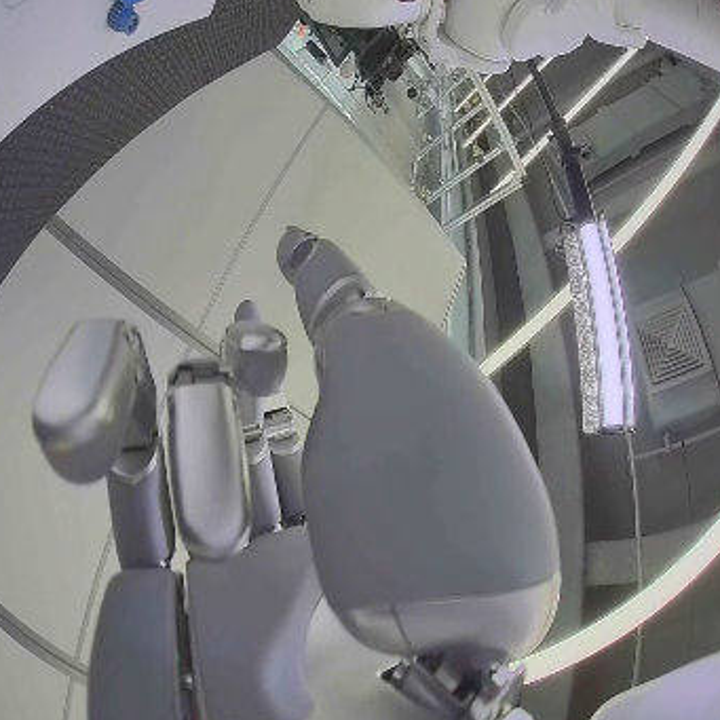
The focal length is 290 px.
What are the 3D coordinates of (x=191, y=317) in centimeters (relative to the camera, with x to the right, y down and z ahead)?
(-66.3, -13.3, 99.3)

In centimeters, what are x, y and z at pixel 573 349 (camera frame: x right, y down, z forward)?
(191.1, -6.7, 217.0)

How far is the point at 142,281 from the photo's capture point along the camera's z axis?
2.874 ft

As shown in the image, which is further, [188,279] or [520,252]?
[520,252]

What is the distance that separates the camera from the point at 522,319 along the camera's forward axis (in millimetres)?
2399

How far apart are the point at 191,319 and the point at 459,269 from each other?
1280 millimetres

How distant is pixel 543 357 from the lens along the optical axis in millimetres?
2352

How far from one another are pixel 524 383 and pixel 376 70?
236.0 centimetres

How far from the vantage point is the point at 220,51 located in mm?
299

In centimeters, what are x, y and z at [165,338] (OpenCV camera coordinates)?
(-72.4, -6.2, 91.0)

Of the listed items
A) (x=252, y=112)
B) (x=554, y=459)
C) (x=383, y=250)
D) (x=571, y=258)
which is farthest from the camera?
(x=554, y=459)

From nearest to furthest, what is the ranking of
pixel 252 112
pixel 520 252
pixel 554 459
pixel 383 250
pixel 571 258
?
pixel 571 258, pixel 252 112, pixel 383 250, pixel 554 459, pixel 520 252

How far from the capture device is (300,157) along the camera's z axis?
1.095 meters

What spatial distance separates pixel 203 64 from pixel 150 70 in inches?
5.10

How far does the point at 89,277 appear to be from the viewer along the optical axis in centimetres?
71.5

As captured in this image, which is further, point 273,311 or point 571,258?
point 273,311

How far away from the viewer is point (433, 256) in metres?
1.358

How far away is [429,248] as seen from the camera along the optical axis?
52.88 inches

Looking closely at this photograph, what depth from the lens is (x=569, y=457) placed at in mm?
1927

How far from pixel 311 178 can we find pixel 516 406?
224.8cm

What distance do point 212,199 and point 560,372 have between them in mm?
2733

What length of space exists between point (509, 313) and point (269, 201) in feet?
7.546

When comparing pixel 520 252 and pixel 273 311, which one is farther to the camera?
pixel 520 252
